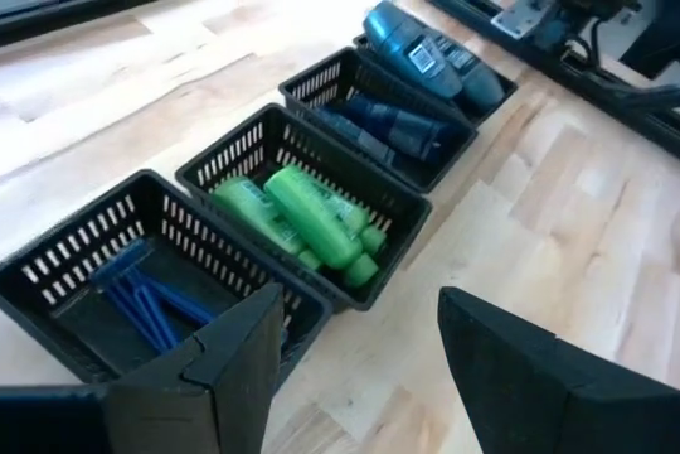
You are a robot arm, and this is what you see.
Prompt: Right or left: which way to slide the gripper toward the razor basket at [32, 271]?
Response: left

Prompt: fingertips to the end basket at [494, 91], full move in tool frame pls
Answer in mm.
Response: right 162 millimetres, up 48 millimetres, forward 344 millimetres

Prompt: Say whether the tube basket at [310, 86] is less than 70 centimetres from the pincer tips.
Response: yes

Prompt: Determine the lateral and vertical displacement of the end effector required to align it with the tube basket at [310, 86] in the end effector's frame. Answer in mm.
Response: left 25 millimetres, up 53 millimetres

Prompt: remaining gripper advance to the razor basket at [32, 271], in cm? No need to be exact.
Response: 12 centimetres

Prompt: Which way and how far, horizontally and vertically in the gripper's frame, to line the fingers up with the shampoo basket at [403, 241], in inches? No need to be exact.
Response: right 2 inches, down 2 inches

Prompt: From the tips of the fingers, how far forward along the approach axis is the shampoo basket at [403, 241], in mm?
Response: 183 millimetres

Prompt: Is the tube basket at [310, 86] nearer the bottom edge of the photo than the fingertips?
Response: no

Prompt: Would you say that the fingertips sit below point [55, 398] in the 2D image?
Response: no

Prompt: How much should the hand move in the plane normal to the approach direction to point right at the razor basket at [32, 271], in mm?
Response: left 181 millimetres, down 46 millimetres

